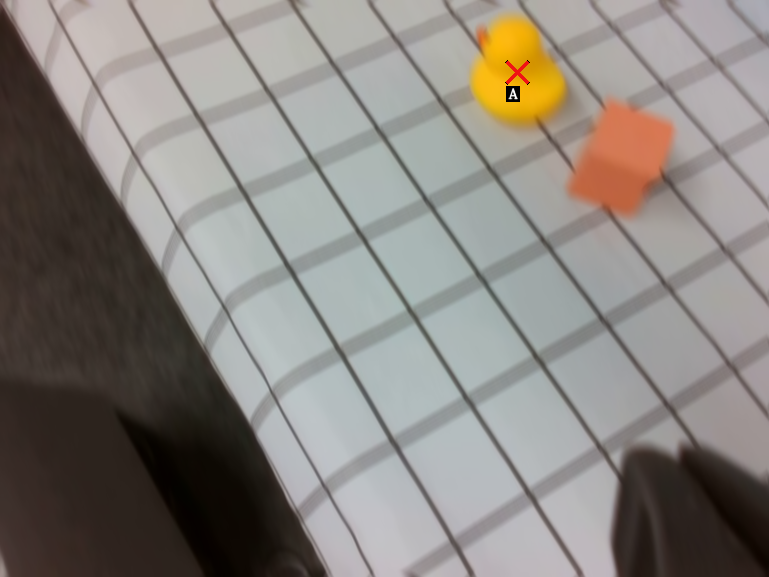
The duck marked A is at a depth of 378 millimeters.
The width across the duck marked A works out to 42 millimeters.
